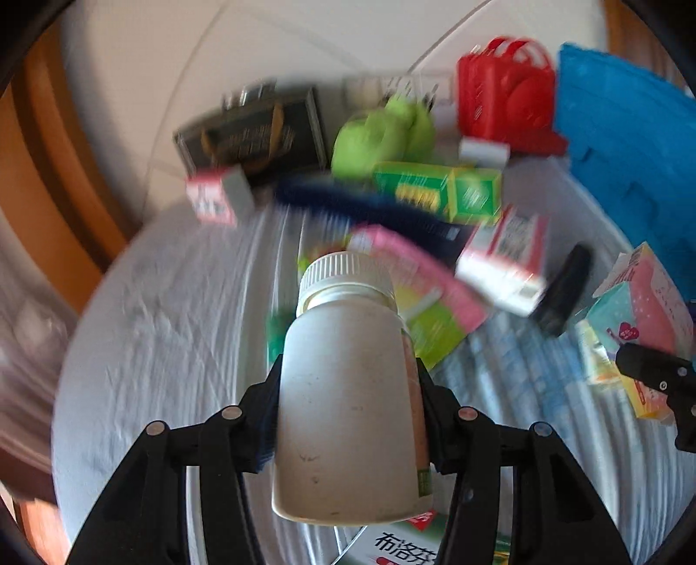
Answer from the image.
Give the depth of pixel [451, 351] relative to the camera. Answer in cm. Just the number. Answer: 21.8
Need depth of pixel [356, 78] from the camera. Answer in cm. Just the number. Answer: 42.3
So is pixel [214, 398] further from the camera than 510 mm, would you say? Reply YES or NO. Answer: NO
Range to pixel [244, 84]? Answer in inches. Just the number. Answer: 15.7
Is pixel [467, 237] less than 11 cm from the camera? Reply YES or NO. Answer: NO
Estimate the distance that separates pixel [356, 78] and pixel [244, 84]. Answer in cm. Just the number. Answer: 23.5
